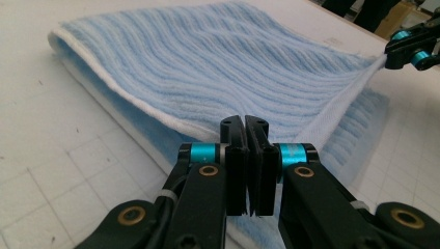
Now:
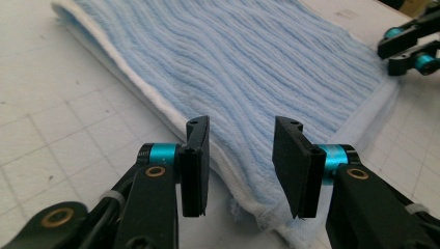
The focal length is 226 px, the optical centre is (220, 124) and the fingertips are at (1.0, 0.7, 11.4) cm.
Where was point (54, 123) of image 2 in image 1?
[55, 177]
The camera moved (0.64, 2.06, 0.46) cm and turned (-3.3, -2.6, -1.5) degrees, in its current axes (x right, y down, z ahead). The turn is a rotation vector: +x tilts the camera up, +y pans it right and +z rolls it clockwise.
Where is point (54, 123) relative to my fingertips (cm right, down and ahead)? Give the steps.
Same point in image 1: (55, 177)
Lens distortion: small
With the camera's turn undone = (55, 177) rotated by (3.3, 2.6, 1.5) degrees = (71, 158)
Shift in y = 158 − 123 = 35 px
Pixels from centre = 158 − 124 = 34 px
Depth = (focal length × move down − pixels from centre × move ahead) / shift = (226 × 2.06 − 34 × 0.46) / 35 = (465.56 − 15.64) / 35 = 449.92 / 35 = 12.9 cm
Right of the camera = (x − centre x) × depth / focal length = (54 − 220) × 12.9 / 226 = -9.5 cm
Down from the camera = (y − centre y) × depth / focal length = (123 − 124) × 12.9 / 226 = -0.1 cm
Offset = (right, down, depth) − fingertips = (-9.5, -0.1, 12.9) − (1.0, 0.7, 11.4) = (-10.5, -0.8, 1.5) cm
Between the fingers? no
